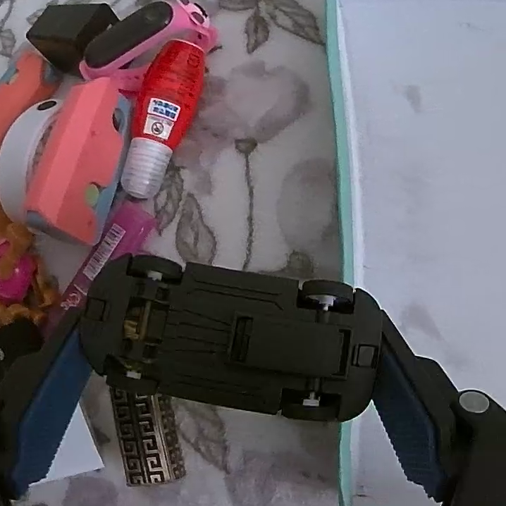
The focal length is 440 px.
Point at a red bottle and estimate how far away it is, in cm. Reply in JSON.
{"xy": [173, 83], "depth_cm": 19.0}
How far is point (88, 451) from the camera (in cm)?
14.1
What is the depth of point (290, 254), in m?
0.167
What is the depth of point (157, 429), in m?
0.143
